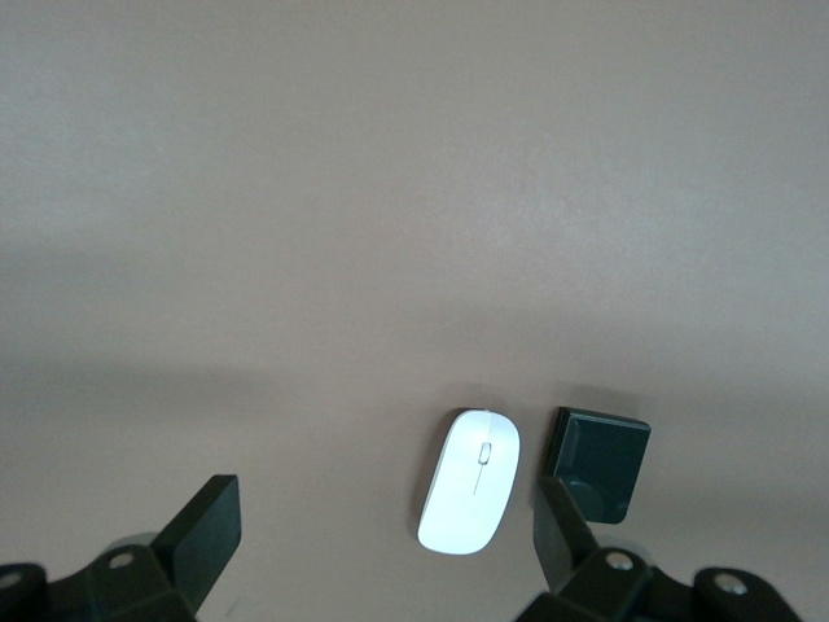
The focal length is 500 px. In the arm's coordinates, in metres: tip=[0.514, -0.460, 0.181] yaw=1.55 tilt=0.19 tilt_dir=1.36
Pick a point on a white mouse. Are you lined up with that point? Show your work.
White mouse: pixel (473, 478)
Going straight down, the gripper lands at: (353, 374)
Error right in the image ≈ 0.080 m
Error up in the image ≈ -0.073 m
Image right, in the arm's axes = (cos(yaw), sin(yaw)) = (cos(1.55), sin(1.55)) = (0.021, 1.000)
Image up, in the arm's axes = (-sin(yaw), cos(yaw)) = (-1.000, 0.021)
Move = error right × image right + error up × image up = 0.080 × (0.021, 1.000) + (-0.073) × (-1.000, 0.021) = (0.075, 0.078) m
New position = tip + move = (0.514, -0.460) + (0.075, 0.078) = (0.589, -0.382) m
Distance to move = √(0.075² + 0.078²) = 0.108 m
Lined up (within 0.02 m)? 0.108 ≥ 0.02, so no
